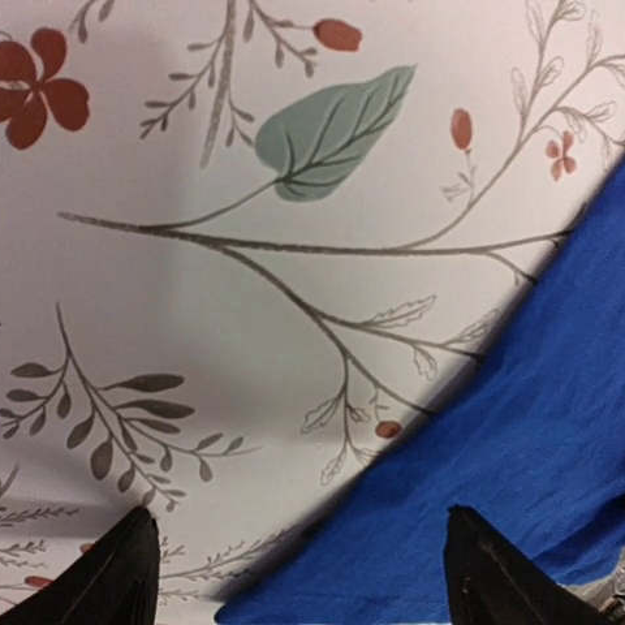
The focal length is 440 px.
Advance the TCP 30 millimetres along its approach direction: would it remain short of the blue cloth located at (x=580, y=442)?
yes
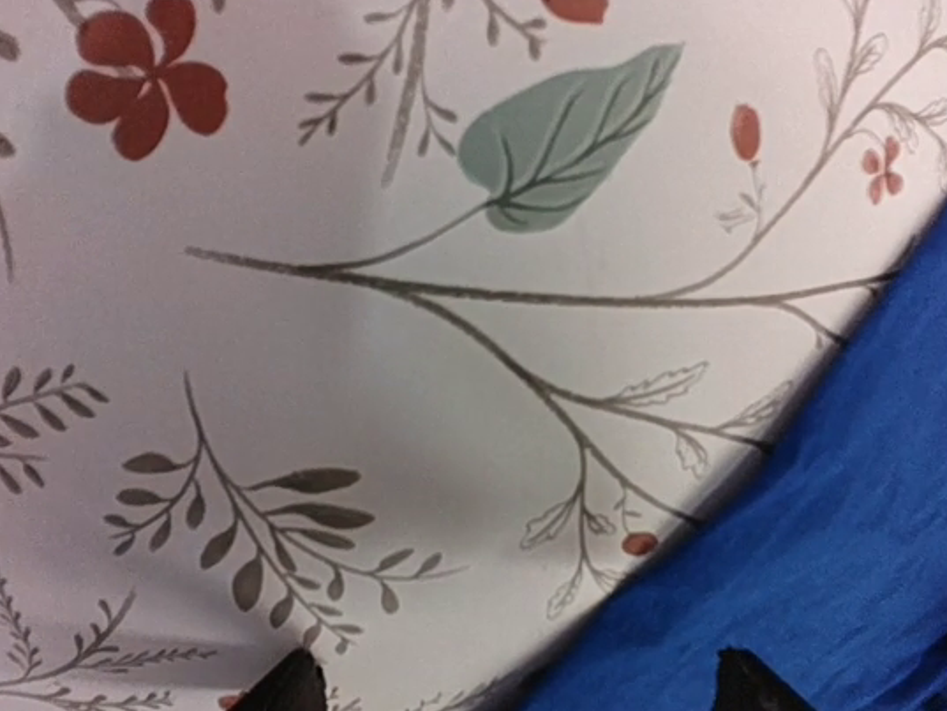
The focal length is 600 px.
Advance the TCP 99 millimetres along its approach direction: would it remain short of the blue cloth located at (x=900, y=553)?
no
